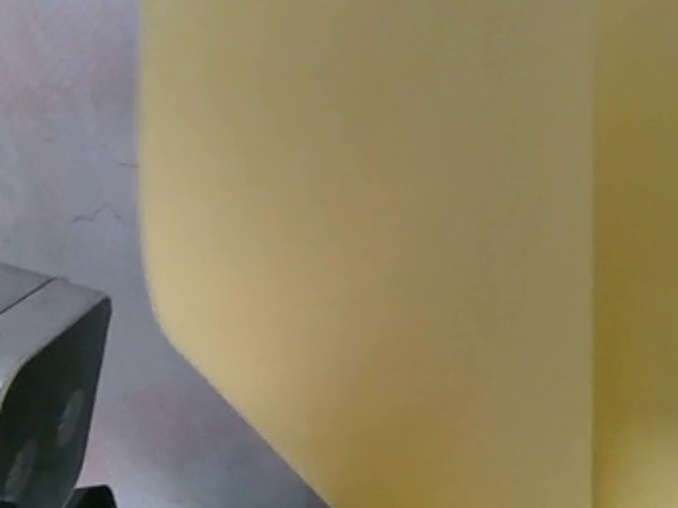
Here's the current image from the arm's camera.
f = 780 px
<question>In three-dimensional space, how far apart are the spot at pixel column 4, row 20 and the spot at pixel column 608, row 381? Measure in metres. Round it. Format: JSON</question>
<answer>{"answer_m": 0.24}</answer>
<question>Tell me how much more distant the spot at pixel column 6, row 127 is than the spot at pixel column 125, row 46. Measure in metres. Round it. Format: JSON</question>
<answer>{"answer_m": 0.08}</answer>
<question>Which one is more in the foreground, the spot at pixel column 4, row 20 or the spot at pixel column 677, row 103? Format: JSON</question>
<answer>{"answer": "spot at pixel column 677, row 103"}</answer>
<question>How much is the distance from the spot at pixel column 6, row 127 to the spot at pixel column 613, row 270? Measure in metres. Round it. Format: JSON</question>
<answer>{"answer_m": 0.24}</answer>
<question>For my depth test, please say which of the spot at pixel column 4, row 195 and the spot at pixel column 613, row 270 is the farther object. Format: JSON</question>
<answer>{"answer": "spot at pixel column 4, row 195"}</answer>
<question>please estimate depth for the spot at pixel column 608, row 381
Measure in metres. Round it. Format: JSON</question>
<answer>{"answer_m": 0.12}</answer>
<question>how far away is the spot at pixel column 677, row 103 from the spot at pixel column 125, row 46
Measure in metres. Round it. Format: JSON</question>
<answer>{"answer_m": 0.15}</answer>
